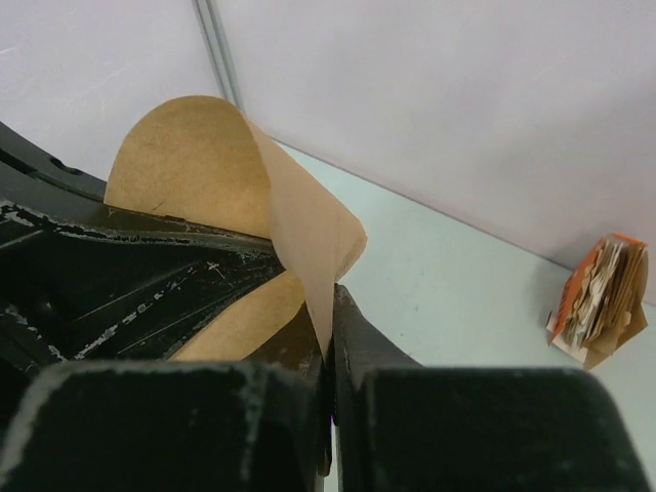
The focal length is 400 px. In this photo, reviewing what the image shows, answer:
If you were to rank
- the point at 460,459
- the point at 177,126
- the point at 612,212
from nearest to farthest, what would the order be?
the point at 460,459 → the point at 177,126 → the point at 612,212

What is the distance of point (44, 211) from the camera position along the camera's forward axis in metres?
0.10

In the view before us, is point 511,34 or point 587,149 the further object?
point 587,149

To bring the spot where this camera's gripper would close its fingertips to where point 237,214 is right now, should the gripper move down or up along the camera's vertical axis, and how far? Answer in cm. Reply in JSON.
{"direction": "up", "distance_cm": 2.8}

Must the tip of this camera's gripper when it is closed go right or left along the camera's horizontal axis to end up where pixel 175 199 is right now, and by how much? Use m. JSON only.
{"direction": "left", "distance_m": 0.047}

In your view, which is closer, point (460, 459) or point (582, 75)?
point (460, 459)

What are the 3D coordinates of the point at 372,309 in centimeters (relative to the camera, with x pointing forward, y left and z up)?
(63.5, -6.3, -9.6)

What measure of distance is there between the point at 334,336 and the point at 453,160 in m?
0.60

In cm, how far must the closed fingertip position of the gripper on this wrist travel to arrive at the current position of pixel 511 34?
46.5

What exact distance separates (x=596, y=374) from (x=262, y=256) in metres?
0.59

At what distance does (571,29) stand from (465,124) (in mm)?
178

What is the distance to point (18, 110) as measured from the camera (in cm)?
57.5

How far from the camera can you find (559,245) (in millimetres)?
639

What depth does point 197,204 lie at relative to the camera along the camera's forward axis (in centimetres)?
12.8

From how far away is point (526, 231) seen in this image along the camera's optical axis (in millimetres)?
658

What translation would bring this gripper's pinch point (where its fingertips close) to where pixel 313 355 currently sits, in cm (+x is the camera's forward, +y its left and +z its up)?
(-6.5, 0.3, -0.6)

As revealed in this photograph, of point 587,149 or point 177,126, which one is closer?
point 177,126

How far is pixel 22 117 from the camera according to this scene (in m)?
0.58

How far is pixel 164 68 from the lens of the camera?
728mm

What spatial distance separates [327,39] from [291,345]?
25.22 inches

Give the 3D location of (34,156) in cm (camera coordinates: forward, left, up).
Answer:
(11.2, 8.4, 2.6)

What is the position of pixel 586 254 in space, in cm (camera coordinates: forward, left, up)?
(62.2, -39.8, -1.0)

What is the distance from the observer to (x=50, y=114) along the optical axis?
61.1cm

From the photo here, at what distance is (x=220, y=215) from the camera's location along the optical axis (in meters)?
0.13

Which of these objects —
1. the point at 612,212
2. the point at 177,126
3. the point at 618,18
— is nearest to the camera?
the point at 177,126

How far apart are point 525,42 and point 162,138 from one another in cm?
49.1

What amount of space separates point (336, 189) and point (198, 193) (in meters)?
0.68
